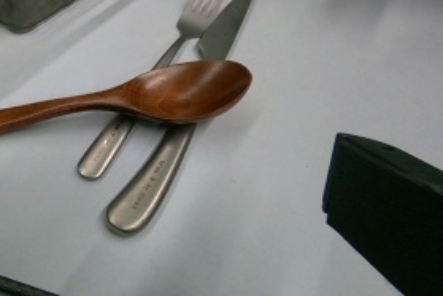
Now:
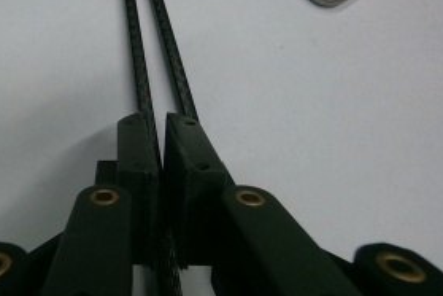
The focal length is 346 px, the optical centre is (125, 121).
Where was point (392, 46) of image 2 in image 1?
[210, 260]
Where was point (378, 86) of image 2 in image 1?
out of view
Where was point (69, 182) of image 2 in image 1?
out of view
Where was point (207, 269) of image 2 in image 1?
out of view
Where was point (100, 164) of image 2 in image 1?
on the gripper
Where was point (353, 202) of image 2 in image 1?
out of view
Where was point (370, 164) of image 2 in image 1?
out of view
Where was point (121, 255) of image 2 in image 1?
on the gripper
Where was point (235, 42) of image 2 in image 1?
out of view
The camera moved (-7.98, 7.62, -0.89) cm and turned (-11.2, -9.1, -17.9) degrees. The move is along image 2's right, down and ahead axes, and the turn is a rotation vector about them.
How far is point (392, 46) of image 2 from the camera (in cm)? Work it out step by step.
Match in image 1: (210, 260)
Lens distortion: small
Corrected for the turn = (210, 260) rotated by (11.2, 9.1, 17.9) degrees = (226, 218)
Parallax in y = 218 − 46 = 172 px
Pixels from centre = 218 − 121 = 97 px
Depth = (focal length × move down − pixels from centre × move ahead) / parallax = (346 × 7.62 − 97 × (-0.89)) / 172 = (2636.52 − (-86.33)) / 172 = 2722.85 / 172 = 15.8 cm
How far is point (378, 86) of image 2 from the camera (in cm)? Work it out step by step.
Match in image 1: out of view, so can't triangulate
Estimated depth ≈ 14.5 cm
